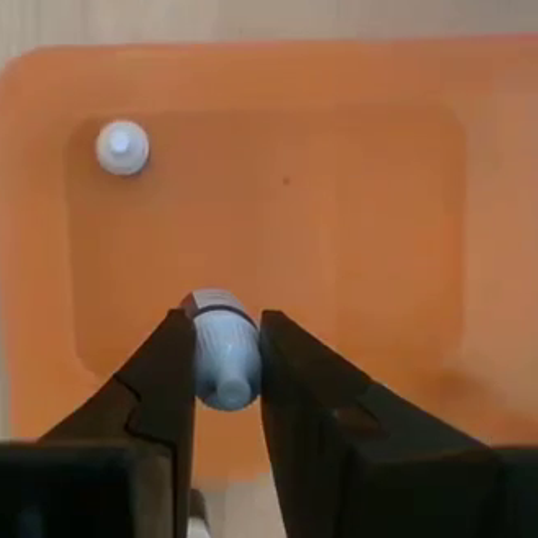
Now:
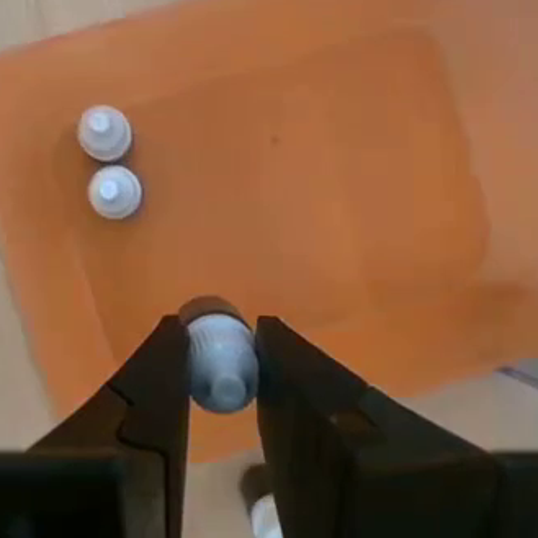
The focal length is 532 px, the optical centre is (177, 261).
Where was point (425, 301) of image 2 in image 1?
[387, 374]
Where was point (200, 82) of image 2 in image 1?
[226, 111]
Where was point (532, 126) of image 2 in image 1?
[531, 233]
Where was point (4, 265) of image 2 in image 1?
out of view
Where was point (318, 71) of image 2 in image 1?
[343, 129]
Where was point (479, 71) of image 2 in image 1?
[496, 168]
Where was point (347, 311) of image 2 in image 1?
hidden
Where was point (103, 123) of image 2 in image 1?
[121, 135]
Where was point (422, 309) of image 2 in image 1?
[382, 381]
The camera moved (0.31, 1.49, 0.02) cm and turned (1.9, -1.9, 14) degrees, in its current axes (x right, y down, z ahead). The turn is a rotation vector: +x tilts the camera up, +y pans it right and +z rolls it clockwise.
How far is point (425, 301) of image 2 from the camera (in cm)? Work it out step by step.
Match in image 1: (387, 374)
Lens distortion: small
With the camera's turn undone = (387, 374) rotated by (-1.9, 1.9, -14) degrees = (433, 337)
Disparity in y = 337 − 301 = 36 px
Pixels from centre = 337 − 261 = 76 px
Depth = (focal length × move down − pixels from centre × move ahead) / disparity = (532 × 1.49 − 76 × 0.02) / 36 = (792.68 − 1.52) / 36 = 791.16 / 36 = 22.0 cm
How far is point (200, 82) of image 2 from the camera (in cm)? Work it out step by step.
Match in image 1: (226, 111)
Lens distortion: small
With the camera's turn undone = (226, 111) rotated by (-1.9, 1.9, -14) degrees = (208, 120)
Disparity in y = 120 − 82 = 38 px
Pixels from centre = 120 − 261 = -141 px
Depth = (focal length × move down − pixels from centre × move ahead) / disparity = (532 × 1.49 − (-141) × 0.02) / 38 = (792.68 − (-2.82)) / 38 = 795.5 / 38 = 20.9 cm
